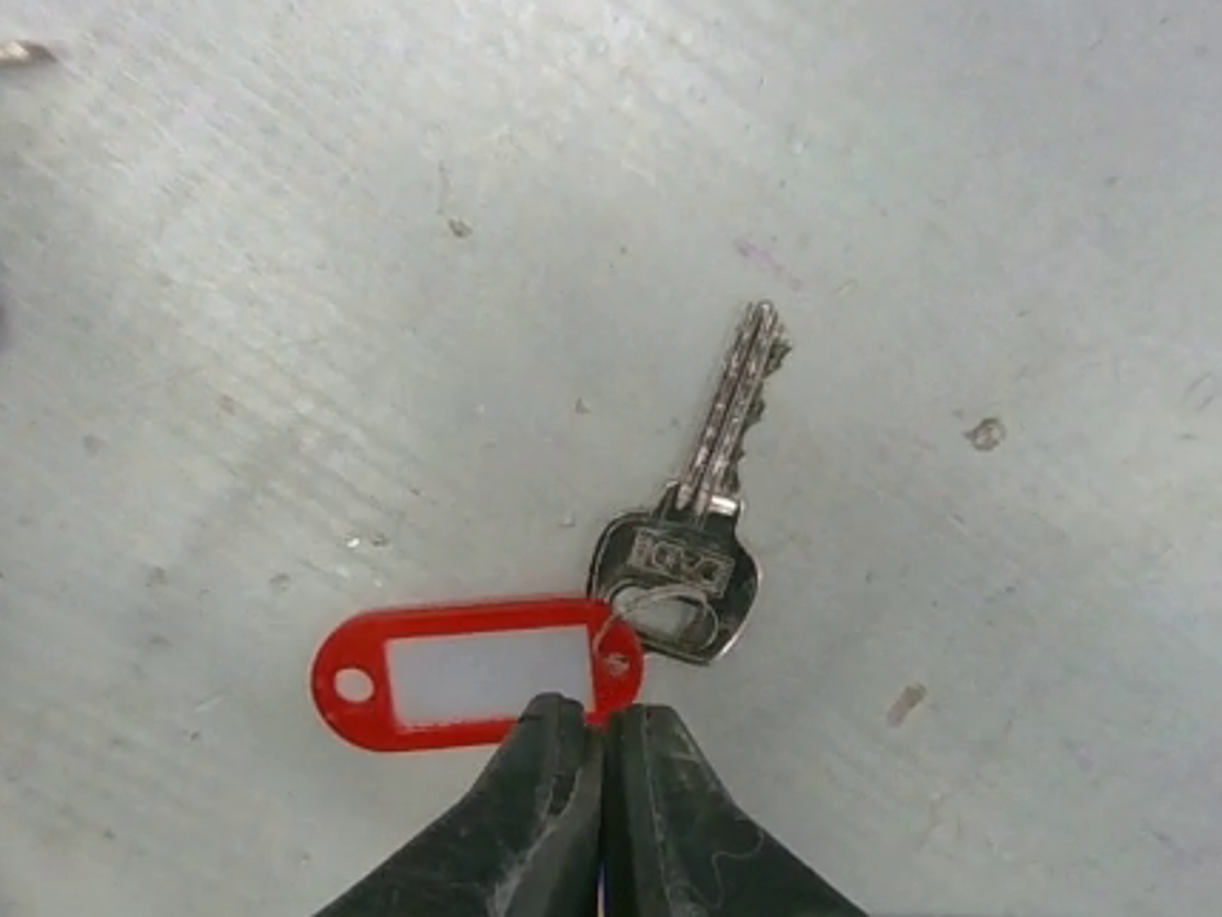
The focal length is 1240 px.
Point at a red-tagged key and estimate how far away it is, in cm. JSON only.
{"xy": [425, 670], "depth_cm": 18.6}
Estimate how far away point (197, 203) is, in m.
0.165
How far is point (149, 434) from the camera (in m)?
0.173
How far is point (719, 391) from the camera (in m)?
0.177
